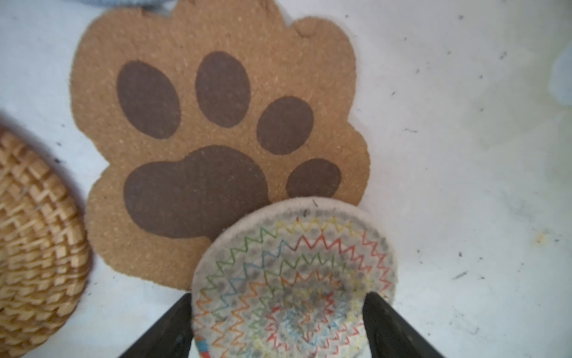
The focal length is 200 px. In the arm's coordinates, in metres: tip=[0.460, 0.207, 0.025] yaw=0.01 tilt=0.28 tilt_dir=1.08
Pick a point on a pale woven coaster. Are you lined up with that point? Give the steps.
Pale woven coaster: pixel (287, 274)
Spot straight below the gripper: (277, 304)
Gap right in the image ≈ 0.003 m
Gap up in the image ≈ 0.019 m
Image right, in the arm's axes = (cos(yaw), sin(yaw)) = (cos(0.01), sin(0.01)) = (1.000, 0.010)
Image up, in the arm's axes = (-sin(yaw), cos(yaw)) = (-0.010, 1.000)
Move = gap right * image right + gap up * image up = 0.003 * (1.000, 0.010) + 0.019 * (-0.010, 1.000) = (0.003, 0.019) m
Target = tip + move = (0.460, 0.207) + (0.003, 0.019) = (0.463, 0.226) m
Distance to move = sqrt(0.003^2 + 0.019^2) = 0.019 m
Lined up (within 0.02 m)? 0.019 < 0.02, so yes
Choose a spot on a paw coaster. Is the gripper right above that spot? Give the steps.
Paw coaster: pixel (213, 95)
Spot straight below the gripper: (277, 304)
Gap right in the image ≈ -0.024 m
Gap up in the image ≈ 0.086 m
Image right, in the arm's axes = (cos(yaw), sin(yaw)) = (cos(0.01), sin(0.01)) = (1.000, 0.010)
Image up, in the arm's axes = (-sin(yaw), cos(yaw)) = (-0.010, 1.000)
Move = gap right * image right + gap up * image up = -0.024 * (1.000, 0.010) + 0.086 * (-0.010, 1.000) = (-0.025, 0.086) m
Target = tip + move = (0.460, 0.207) + (-0.025, 0.086) = (0.435, 0.293) m
Distance to move = sqrt((-0.025)^2 + 0.086^2) = 0.090 m
Lined up (within 0.02 m)? 0.090 >= 0.02, so no
